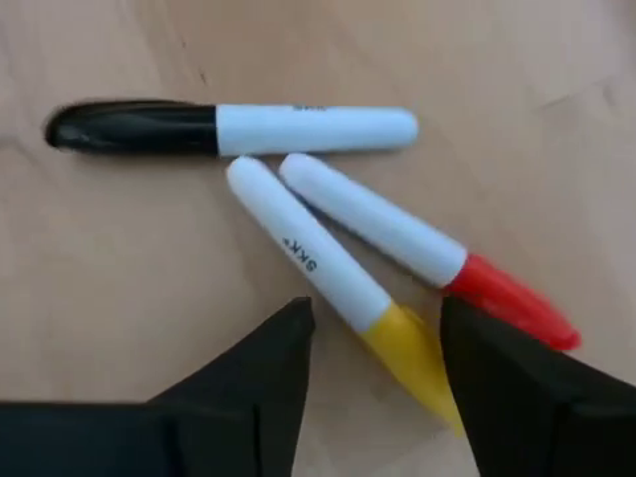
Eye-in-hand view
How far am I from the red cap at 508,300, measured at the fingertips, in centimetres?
3.4 centimetres.

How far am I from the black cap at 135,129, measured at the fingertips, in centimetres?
7.1 centimetres.

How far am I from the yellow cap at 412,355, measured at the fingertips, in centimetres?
1.5 centimetres.

